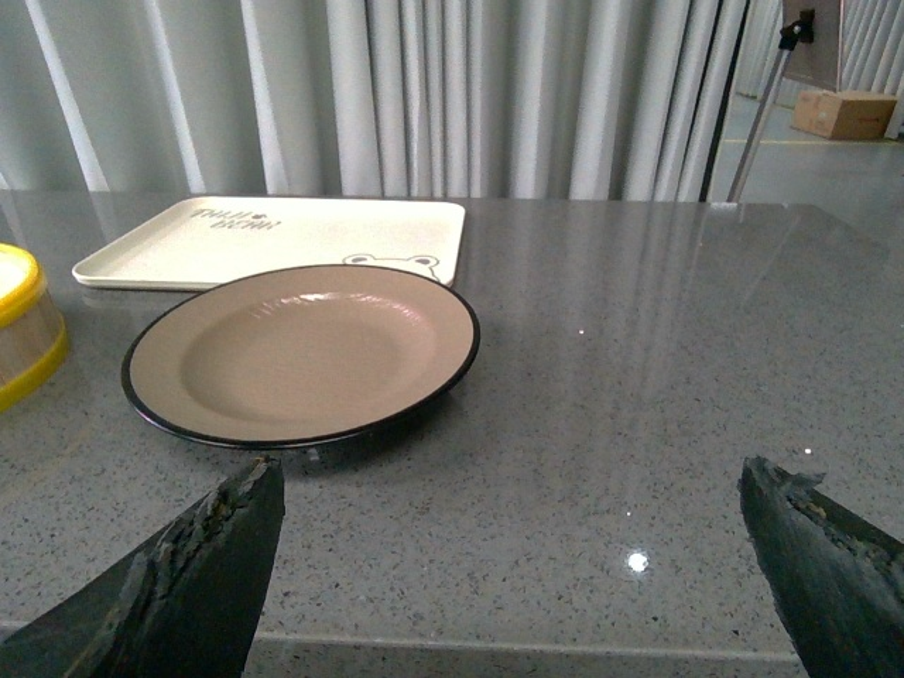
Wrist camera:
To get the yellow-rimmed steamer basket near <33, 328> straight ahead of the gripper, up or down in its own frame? down
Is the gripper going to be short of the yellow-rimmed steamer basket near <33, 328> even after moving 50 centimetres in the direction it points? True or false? false
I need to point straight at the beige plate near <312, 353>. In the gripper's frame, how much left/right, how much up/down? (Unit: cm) 10.9 to the left and 13.6 down
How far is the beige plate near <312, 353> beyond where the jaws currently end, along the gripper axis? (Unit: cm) 26.8
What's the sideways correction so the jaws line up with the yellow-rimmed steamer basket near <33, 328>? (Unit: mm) 306 to the left
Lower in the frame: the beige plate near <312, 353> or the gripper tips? the gripper tips
